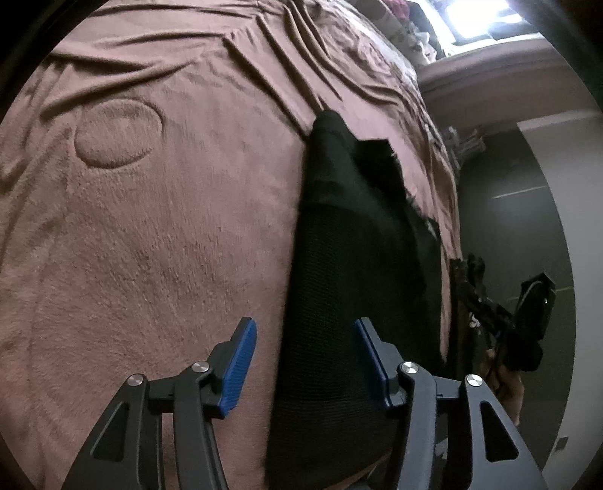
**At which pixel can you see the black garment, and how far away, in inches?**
(354, 264), 7 inches

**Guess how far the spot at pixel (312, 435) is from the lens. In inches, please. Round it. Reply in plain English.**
Roughly 5 inches from the viewpoint.

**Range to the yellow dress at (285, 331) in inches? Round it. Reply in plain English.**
I can't spot any yellow dress.

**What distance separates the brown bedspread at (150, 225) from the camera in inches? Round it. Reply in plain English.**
4 inches.

